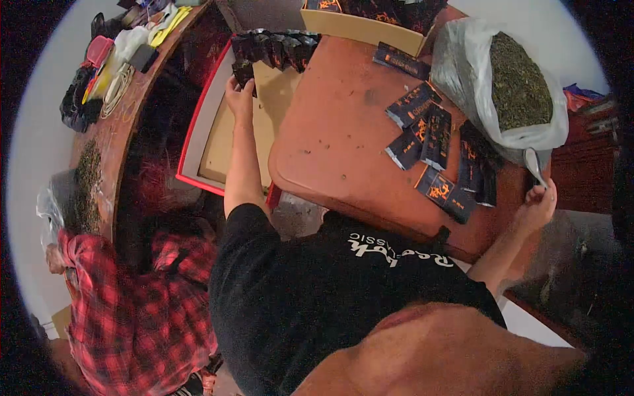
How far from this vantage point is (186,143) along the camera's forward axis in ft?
1.685

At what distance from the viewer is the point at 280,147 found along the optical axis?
406 millimetres

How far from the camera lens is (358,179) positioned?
0.375m

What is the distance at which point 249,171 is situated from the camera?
0.412m

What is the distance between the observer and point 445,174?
0.336 metres

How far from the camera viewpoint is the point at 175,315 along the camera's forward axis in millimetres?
342

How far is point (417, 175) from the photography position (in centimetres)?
35.1

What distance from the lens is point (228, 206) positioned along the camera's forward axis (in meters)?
0.371
